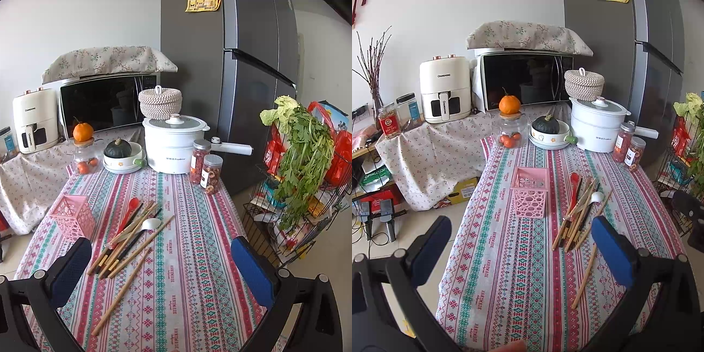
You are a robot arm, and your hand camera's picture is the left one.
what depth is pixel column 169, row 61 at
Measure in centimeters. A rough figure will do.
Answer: Roughly 63 centimeters.
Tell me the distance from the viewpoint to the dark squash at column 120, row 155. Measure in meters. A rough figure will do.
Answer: It's roughly 0.57 meters from the lens.
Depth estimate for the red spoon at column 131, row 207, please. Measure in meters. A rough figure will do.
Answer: Estimated at 0.46 meters.
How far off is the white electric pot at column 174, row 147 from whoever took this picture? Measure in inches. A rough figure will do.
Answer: 21 inches from the camera.
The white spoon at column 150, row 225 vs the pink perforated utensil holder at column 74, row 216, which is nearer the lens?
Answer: Should be the pink perforated utensil holder.
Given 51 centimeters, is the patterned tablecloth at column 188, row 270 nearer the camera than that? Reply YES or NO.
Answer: YES
